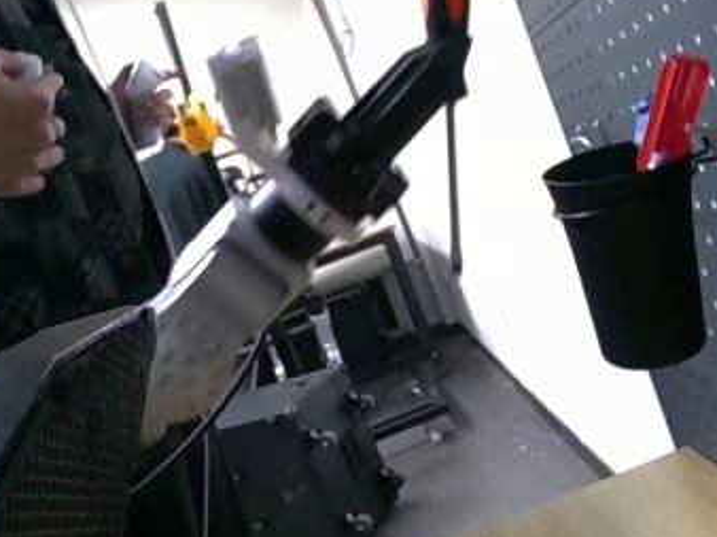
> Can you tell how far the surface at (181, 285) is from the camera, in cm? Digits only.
50.5
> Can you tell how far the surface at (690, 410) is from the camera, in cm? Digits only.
72.5
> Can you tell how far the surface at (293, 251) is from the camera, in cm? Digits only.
45.9
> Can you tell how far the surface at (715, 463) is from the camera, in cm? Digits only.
70.9
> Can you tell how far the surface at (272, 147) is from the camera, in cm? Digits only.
42.6
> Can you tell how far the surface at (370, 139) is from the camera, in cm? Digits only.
41.5
